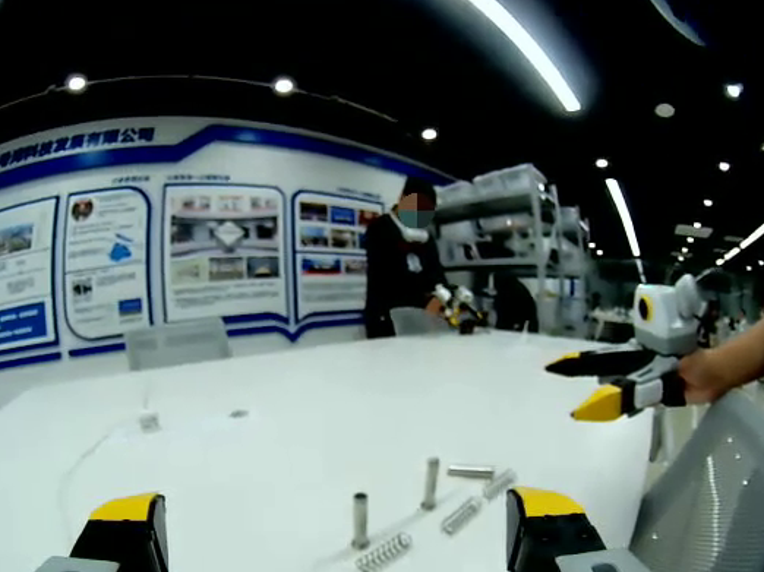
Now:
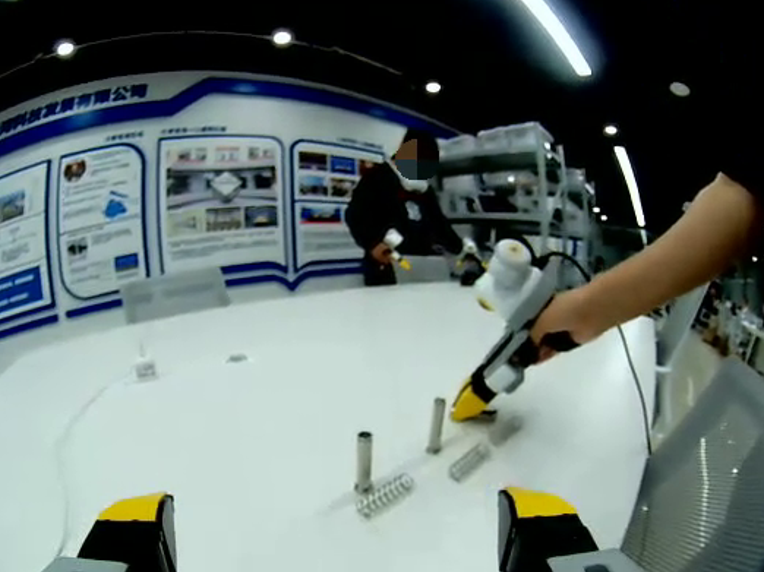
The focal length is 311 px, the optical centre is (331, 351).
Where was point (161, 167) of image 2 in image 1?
[166, 213]
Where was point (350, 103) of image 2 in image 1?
[349, 152]
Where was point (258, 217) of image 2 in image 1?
[260, 267]
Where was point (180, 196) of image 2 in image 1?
[184, 244]
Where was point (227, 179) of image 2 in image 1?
[230, 228]
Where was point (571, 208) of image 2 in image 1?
[567, 247]
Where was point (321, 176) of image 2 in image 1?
[321, 227]
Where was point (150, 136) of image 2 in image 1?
[155, 181]
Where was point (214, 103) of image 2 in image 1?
[218, 151]
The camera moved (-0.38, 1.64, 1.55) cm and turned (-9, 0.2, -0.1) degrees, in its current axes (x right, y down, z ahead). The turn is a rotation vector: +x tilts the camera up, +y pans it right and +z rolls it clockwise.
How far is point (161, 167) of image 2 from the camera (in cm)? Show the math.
In image 1: (166, 213)
Lens distortion: too large to triangulate
Depth by eye ≈ 162.2 cm
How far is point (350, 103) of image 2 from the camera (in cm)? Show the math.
In image 1: (349, 152)
Lens distortion: too large to triangulate
Depth by eye ≈ 213.7 cm
